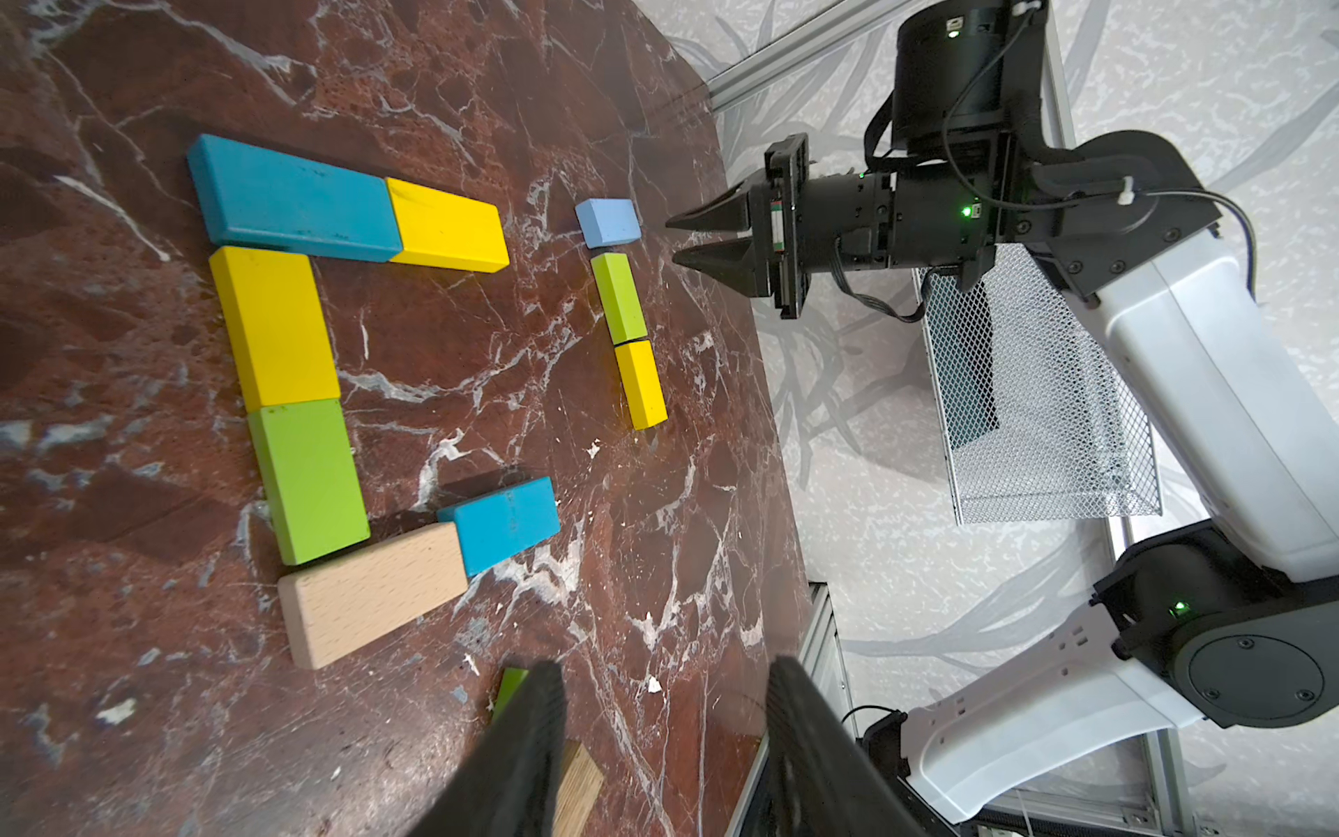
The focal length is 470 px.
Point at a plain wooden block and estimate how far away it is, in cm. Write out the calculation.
Position in the image: (346, 600)
Edges: (359, 550), (388, 632)
Apparent size = √((388 − 359)² + (632 − 550)²) = 87 px
Real size ≈ 3.0 cm
Distance = focal length × real size ÷ apparent size = 470 × 3.0 ÷ 87 = 16.2 cm
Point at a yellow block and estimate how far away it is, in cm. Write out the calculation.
Position in the image: (448, 224)
Edges: (396, 220), (502, 232)
Apparent size = √((502 − 396)² + (232 − 220)²) = 107 px
Real size ≈ 5.4 cm
Distance = focal length × real size ÷ apparent size = 470 × 5.4 ÷ 107 = 23.7 cm
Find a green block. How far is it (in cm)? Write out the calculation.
Position in the image: (300, 434)
Edges: (292, 404), (328, 553)
Apparent size = √((328 − 292)² + (553 − 404)²) = 153 px
Real size ≈ 4.9 cm
Distance = focal length × real size ÷ apparent size = 470 × 4.9 ÷ 153 = 15.1 cm
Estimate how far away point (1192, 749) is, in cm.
56.1
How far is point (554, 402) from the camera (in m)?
0.29
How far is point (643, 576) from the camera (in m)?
0.34
